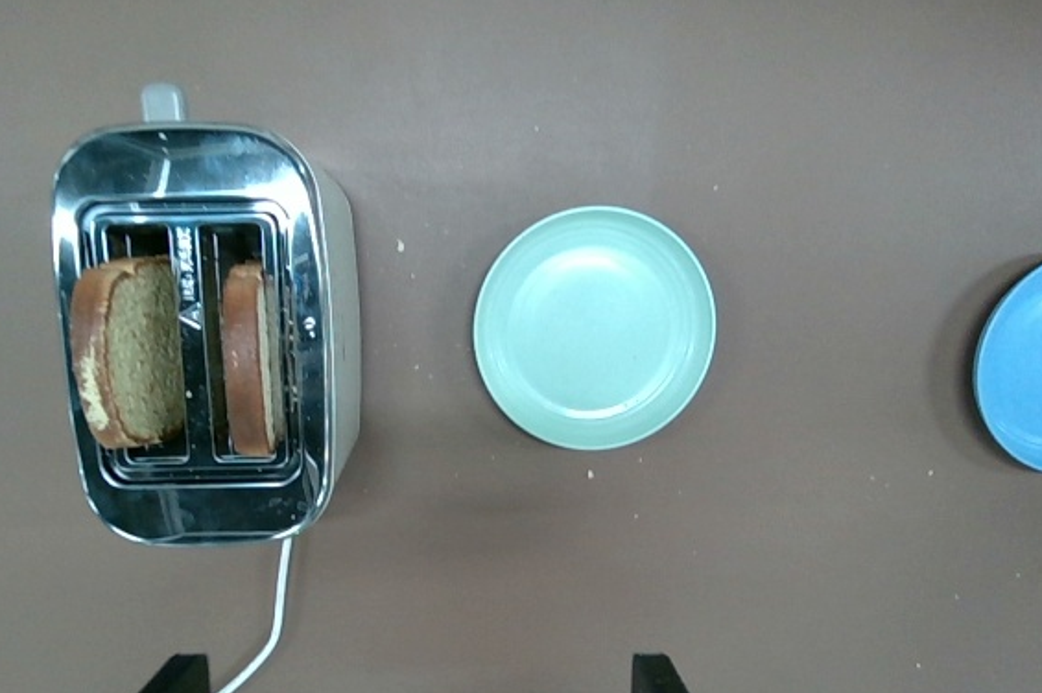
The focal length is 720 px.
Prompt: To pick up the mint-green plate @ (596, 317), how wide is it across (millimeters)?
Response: 196 mm

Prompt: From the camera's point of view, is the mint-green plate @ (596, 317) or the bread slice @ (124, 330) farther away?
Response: the mint-green plate

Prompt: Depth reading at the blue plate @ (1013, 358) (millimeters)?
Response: 617 mm

